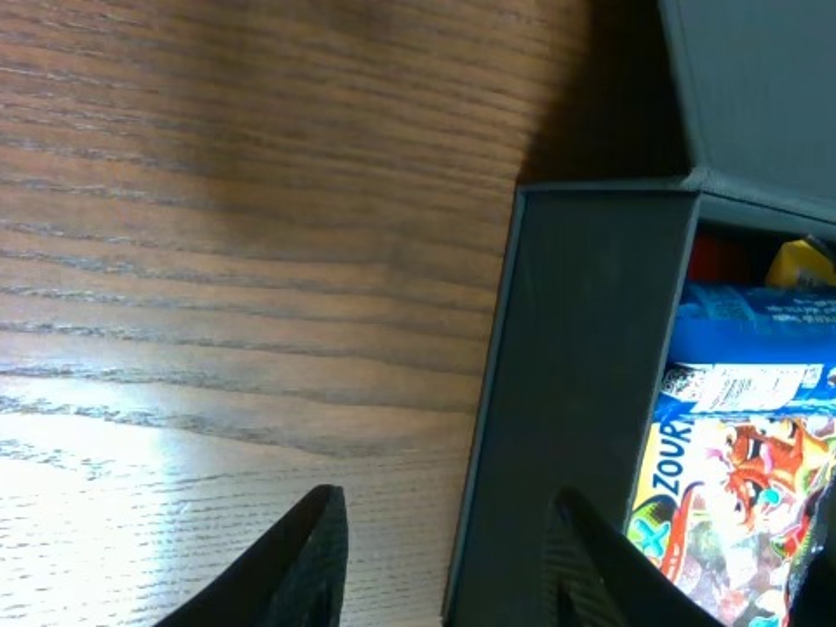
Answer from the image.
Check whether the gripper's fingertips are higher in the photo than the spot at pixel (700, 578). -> Yes.
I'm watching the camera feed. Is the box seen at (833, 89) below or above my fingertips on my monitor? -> The box seen at (833, 89) appears above the fingertips in the photo.
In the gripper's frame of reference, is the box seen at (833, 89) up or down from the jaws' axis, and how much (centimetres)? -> You'd move 5.9 cm up.
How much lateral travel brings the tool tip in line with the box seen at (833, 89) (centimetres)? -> Just about 12.1 cm to the right.
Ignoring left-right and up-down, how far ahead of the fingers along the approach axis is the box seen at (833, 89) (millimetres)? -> Around 114 mm forward.
